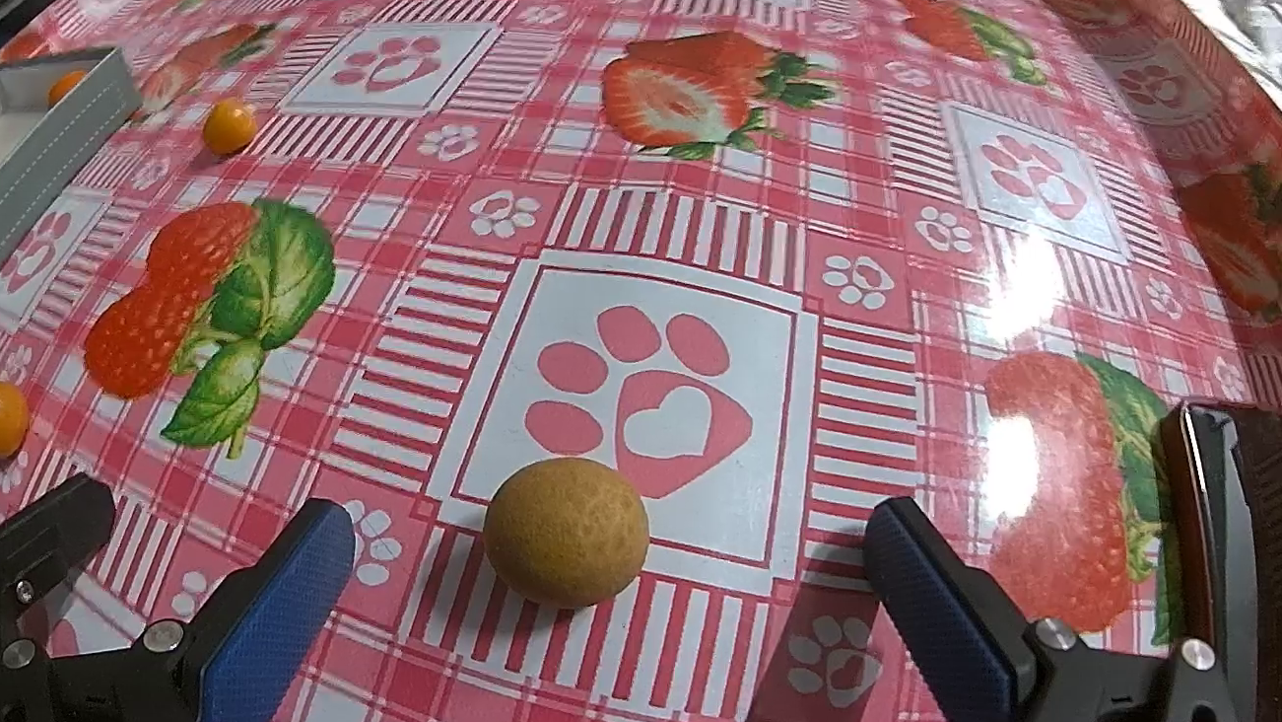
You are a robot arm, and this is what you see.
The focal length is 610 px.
Operator: Teleop here, how wide is the round brown fruit at x=566, y=534 so I can set the jaws?
Robot: Roughly 27mm.
